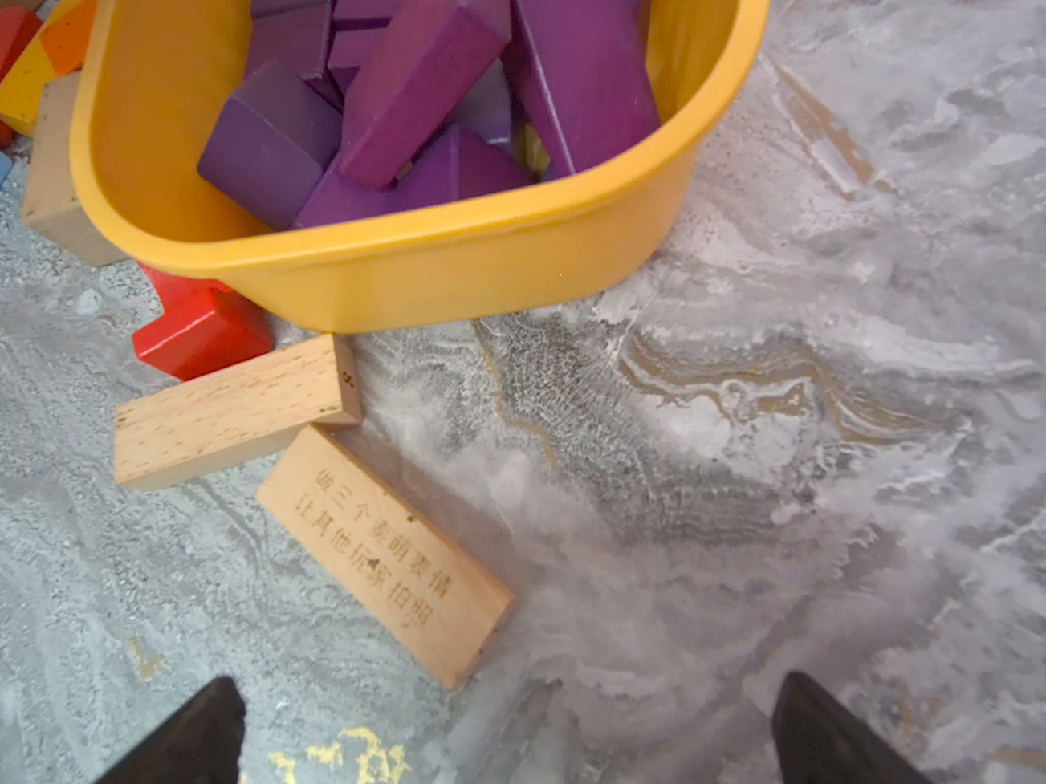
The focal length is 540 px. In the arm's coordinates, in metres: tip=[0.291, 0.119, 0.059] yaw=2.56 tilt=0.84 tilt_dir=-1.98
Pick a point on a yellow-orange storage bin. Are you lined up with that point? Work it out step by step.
Yellow-orange storage bin: at (437, 276)
Where the gripper would land if lowered straight down: (536, 679)
Error right in the picture ≈ -0.018 m
Error up in the picture ≈ 0.085 m
Picture right, in the arm's axes = (cos(yaw), sin(yaw)) = (cos(2.56), sin(2.56)) = (-0.836, 0.549)
Picture up, in the arm's axes = (-sin(yaw), cos(yaw)) = (-0.549, -0.836)
Move = error right × picture right + error up × picture up = -0.018 × (-0.836, 0.549) + 0.085 × (-0.549, -0.836) = (-0.032, -0.081) m
New position = tip + move = (0.291, 0.119) + (-0.032, -0.081) = (0.259, 0.038) m
Length of the move = √((-0.032)² + (-0.081)²) = 0.087 m
Lined up (within 0.02 m)? 0.087 ≥ 0.02, so no
